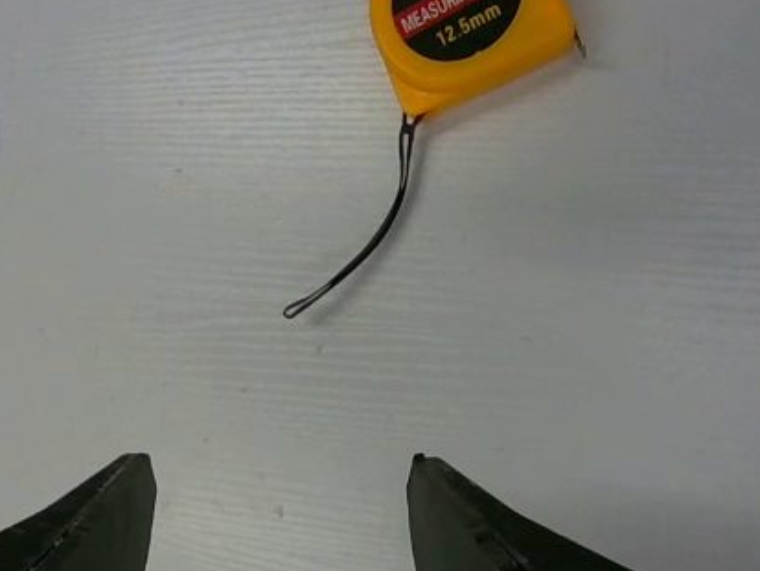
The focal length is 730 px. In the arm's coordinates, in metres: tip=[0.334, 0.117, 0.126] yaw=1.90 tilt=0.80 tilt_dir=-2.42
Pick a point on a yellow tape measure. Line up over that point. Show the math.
Yellow tape measure: at (462, 6)
Spot straight below the gripper: (409, 384)
Offset right in the picture ~ 0.021 m
Offset up in the picture ~ 0.121 m
Picture right, in the arm's axes = (cos(yaw), sin(yaw)) = (cos(1.90), sin(1.90)) = (-0.323, 0.946)
Picture up, in the arm's axes = (-sin(yaw), cos(yaw)) = (-0.946, -0.323)
Move = offset right * picture right + offset up * picture up = 0.021 * (-0.323, 0.946) + 0.121 * (-0.946, -0.323) = (-0.121, -0.019) m
New position = tip + move = (0.334, 0.117) + (-0.121, -0.019) = (0.213, 0.098) m
Length of the move = sqrt((-0.121)**2 + (-0.019)**2) = 0.122 m
Lined up to begin with (within 0.02 m)? 0.122 >= 0.02, so no
